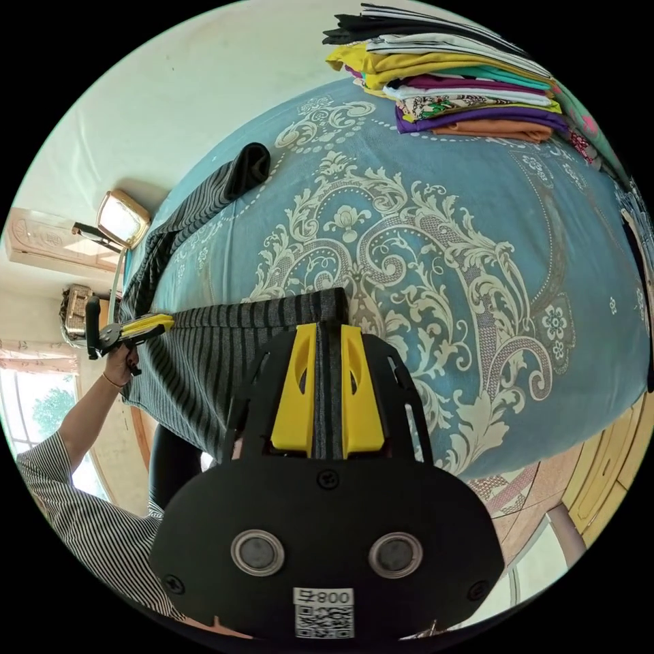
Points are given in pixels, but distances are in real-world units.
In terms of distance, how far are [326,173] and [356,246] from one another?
17.1 cm

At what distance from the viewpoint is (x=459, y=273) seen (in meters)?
0.182

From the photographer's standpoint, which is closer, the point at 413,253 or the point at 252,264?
the point at 413,253

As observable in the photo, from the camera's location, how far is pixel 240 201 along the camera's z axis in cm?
35.4

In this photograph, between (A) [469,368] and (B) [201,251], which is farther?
(B) [201,251]

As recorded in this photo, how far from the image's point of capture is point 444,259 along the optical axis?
0.620 ft

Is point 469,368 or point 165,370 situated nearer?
point 469,368

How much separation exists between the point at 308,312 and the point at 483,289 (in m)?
0.210

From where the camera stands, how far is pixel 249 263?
311 millimetres

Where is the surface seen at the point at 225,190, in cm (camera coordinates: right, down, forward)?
(-22.6, -30.7, 31.0)

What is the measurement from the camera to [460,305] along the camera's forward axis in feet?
0.591

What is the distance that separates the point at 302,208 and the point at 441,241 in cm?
21.9

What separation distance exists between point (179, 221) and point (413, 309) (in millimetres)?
696

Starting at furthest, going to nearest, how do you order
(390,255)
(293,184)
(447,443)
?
(293,184) → (390,255) → (447,443)

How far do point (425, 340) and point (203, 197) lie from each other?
617 mm

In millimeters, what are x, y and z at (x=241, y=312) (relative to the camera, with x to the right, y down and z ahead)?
(-136, -30, 278)

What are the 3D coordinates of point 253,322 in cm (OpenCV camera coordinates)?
(-11.2, -1.4, 26.8)

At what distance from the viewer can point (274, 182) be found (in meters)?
0.313

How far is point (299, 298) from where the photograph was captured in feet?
0.798

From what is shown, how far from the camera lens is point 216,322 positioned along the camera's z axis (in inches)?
11.91

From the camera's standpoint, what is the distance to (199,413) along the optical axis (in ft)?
1.023

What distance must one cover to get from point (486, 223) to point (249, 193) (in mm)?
454

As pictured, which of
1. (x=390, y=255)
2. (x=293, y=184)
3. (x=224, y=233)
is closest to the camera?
(x=390, y=255)
